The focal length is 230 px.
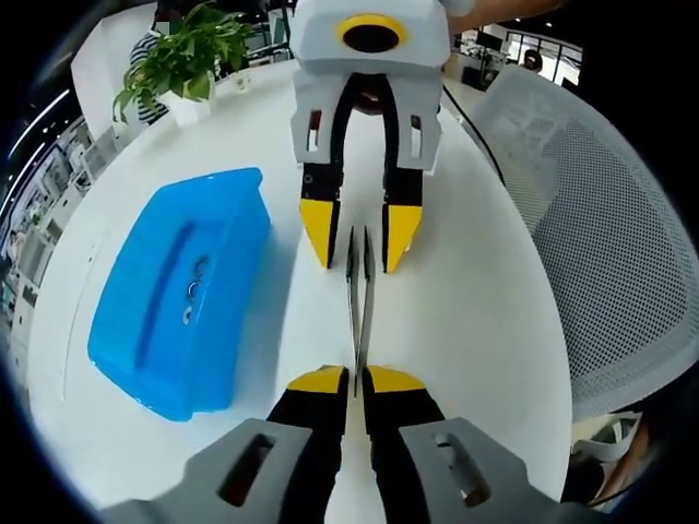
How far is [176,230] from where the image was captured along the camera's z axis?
17.8cm

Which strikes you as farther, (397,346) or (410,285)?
(410,285)

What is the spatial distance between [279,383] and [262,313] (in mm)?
48

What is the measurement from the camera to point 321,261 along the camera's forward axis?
0.152m

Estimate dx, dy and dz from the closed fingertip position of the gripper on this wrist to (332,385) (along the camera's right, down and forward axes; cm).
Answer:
(-1.3, -0.5, -2.6)

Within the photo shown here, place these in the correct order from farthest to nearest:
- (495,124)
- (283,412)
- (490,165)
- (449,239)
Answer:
(495,124) → (490,165) → (449,239) → (283,412)

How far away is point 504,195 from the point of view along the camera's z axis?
20.6 cm

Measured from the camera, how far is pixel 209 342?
96mm

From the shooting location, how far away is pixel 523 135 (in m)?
0.224

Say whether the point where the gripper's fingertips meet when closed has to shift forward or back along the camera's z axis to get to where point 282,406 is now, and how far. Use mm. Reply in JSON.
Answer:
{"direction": "back", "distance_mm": 49}

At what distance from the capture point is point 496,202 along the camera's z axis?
0.656 ft

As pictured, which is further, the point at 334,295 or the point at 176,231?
the point at 176,231

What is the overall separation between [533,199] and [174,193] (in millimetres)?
399

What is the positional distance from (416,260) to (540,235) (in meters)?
0.174

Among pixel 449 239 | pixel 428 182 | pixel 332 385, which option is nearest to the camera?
pixel 332 385

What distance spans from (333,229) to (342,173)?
0.117ft

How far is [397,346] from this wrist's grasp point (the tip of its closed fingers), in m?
0.028

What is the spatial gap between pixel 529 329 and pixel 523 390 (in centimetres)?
4.6

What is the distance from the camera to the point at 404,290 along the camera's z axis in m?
0.151

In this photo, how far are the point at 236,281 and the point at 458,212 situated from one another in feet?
0.613

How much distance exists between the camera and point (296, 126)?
0.116m

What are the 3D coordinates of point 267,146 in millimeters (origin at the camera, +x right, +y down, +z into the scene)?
(-119, -159, 271)

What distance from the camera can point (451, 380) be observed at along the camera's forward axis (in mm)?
117

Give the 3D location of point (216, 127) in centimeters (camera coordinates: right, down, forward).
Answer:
(-28.7, -28.3, 35.6)

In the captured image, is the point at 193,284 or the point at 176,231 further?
the point at 176,231

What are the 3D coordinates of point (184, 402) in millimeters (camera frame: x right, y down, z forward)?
(-75, 61, 66)

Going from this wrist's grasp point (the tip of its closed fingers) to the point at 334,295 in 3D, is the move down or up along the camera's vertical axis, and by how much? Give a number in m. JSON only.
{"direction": "up", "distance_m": 0.037}
